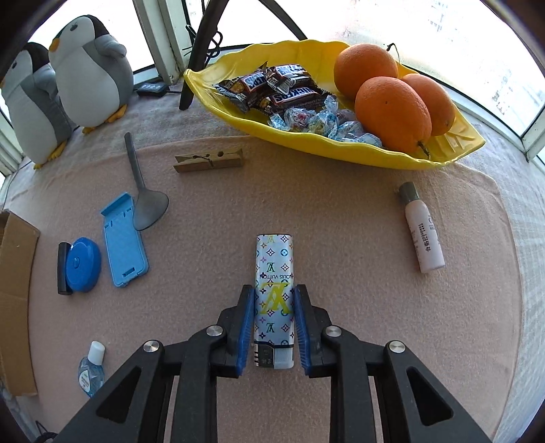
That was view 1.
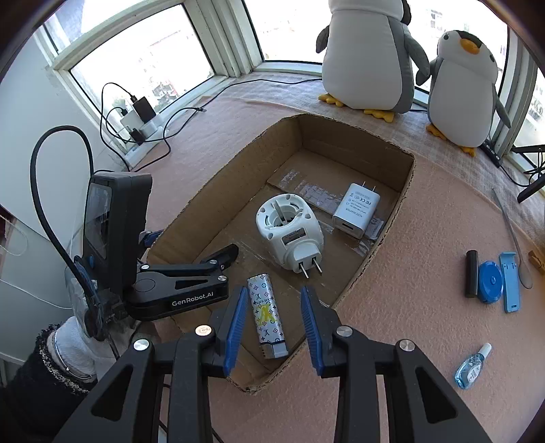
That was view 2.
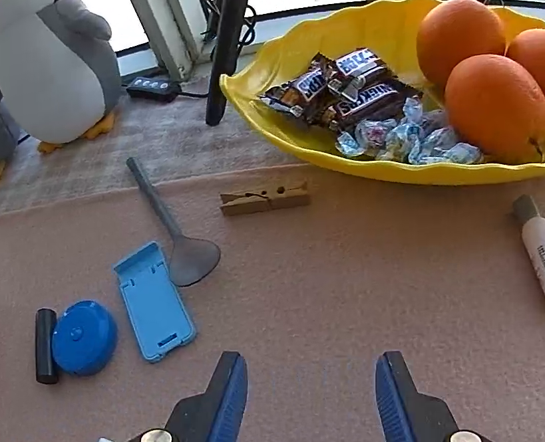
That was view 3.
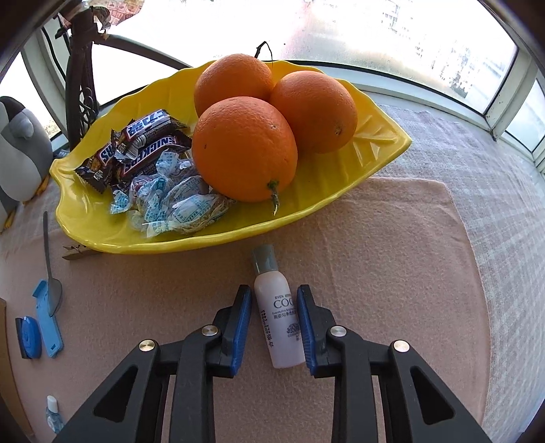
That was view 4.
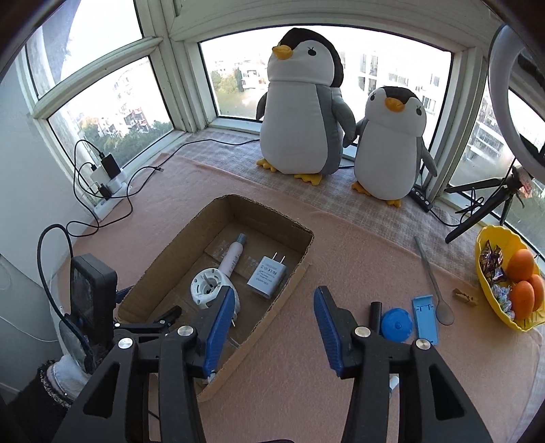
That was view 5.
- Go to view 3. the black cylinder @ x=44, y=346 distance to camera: 0.240 metres
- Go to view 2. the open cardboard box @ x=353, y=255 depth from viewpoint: 0.204 metres
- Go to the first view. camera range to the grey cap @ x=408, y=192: 0.142 metres
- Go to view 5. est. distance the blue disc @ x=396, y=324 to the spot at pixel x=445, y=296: 0.116 metres
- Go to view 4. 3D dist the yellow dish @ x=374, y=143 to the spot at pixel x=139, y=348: 0.195 metres
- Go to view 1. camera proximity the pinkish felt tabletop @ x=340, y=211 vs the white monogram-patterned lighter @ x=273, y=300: the white monogram-patterned lighter
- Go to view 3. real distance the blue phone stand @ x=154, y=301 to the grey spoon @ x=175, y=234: 0.049 metres
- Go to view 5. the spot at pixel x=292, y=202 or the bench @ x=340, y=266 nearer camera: the bench @ x=340, y=266
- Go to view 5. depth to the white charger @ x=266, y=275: 0.273 metres
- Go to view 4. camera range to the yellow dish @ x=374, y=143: 0.142 metres
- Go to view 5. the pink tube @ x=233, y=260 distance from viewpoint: 0.301 metres
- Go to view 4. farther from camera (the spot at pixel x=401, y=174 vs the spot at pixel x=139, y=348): the spot at pixel x=401, y=174
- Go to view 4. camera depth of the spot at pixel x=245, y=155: 0.105 metres
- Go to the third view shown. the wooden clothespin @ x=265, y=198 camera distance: 0.269 metres
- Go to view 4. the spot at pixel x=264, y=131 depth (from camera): 0.102 metres
